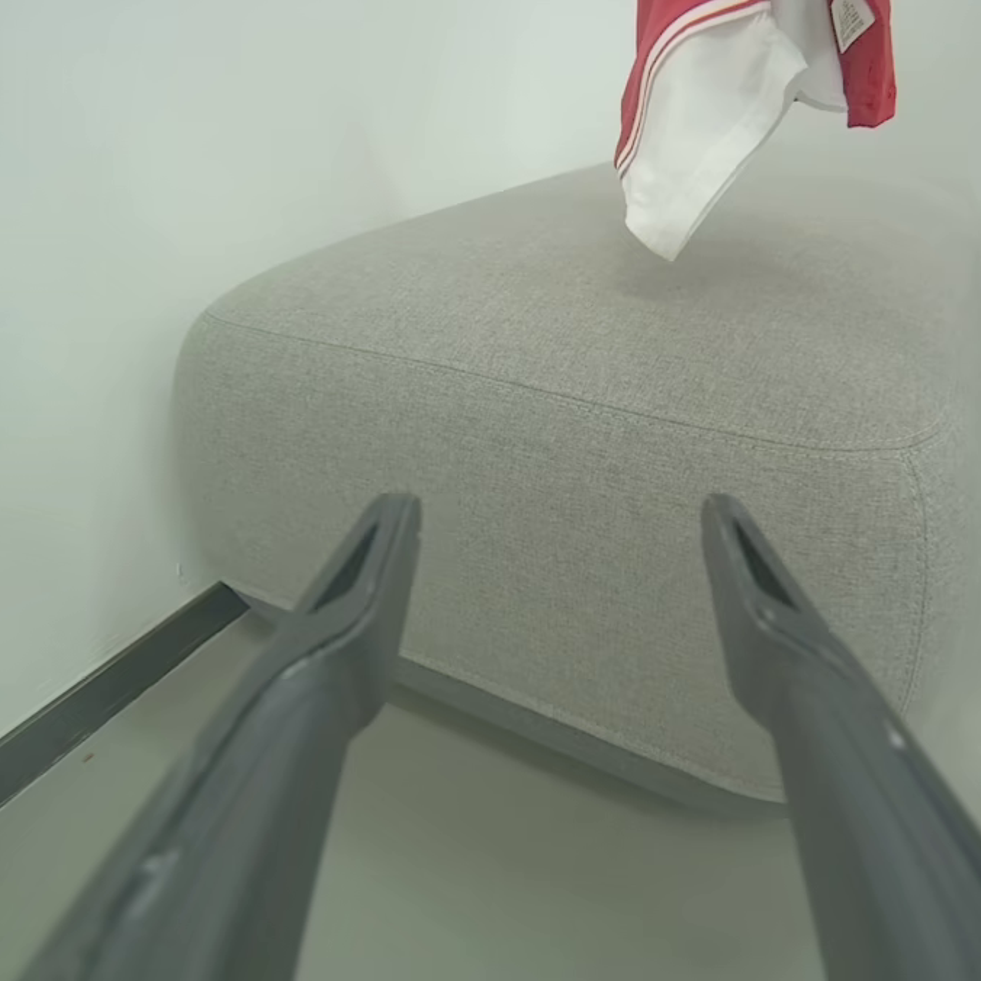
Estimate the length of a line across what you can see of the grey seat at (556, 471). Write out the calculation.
Physical size ≈ 54.3 cm
Edge pixels: (174, 471), (980, 471)
Size in pixels = 980 − 174 = 806 px
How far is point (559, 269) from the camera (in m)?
0.477
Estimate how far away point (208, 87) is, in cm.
52.8
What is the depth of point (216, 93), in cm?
53.6
